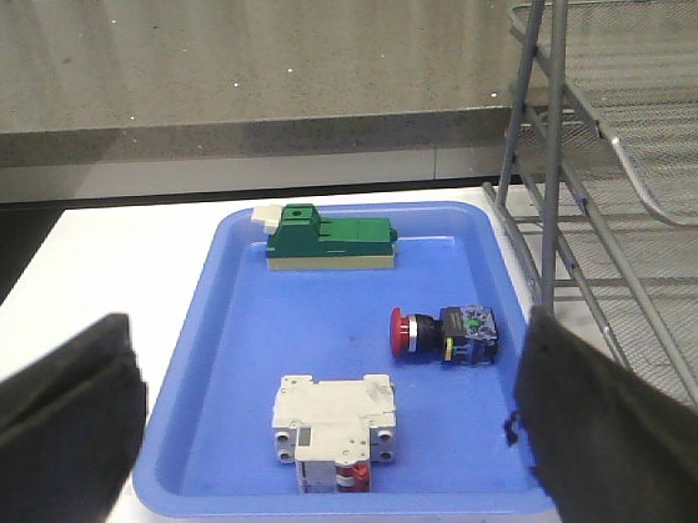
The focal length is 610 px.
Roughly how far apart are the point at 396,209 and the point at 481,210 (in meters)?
0.08

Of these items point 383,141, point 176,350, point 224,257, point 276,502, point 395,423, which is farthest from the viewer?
point 383,141

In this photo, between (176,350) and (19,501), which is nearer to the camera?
(19,501)

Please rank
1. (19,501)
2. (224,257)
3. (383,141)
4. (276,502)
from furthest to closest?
(383,141) → (224,257) → (276,502) → (19,501)

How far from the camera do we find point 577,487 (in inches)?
3.69

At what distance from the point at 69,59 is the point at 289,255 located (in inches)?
19.44

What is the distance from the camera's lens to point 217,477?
39.5 centimetres

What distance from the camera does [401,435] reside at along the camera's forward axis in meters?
0.42

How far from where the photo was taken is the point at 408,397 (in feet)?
1.45

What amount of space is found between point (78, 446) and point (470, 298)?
46.2 cm

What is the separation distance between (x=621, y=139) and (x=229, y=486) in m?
0.31

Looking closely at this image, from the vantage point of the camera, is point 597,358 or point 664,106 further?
point 664,106

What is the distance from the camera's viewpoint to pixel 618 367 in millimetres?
88

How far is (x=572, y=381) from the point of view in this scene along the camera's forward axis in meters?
0.09

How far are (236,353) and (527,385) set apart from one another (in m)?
0.40

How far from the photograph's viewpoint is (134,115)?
645 millimetres

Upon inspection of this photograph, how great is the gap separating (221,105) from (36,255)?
243 mm

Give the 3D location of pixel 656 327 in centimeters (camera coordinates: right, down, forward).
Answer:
(16.4, 3.5, 33.7)

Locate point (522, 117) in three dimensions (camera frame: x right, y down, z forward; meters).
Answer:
(0.152, -0.126, 0.533)

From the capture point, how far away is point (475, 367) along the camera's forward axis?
1.516ft

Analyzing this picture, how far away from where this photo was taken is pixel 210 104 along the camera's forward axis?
2.181 feet

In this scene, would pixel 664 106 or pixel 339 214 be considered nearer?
pixel 664 106

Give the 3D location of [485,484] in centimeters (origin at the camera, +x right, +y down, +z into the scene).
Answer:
(8.2, 13.5, 38.5)
